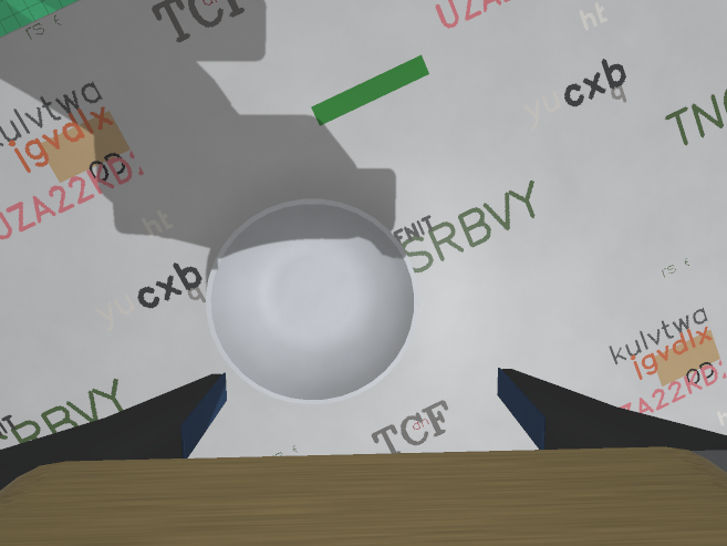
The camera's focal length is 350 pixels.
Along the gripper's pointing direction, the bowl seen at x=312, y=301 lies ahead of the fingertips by 5 inches.
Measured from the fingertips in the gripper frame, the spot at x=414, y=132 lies 1 inch right, 4 inches up and 5 inches forward.
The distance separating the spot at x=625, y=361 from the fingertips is 10 inches.
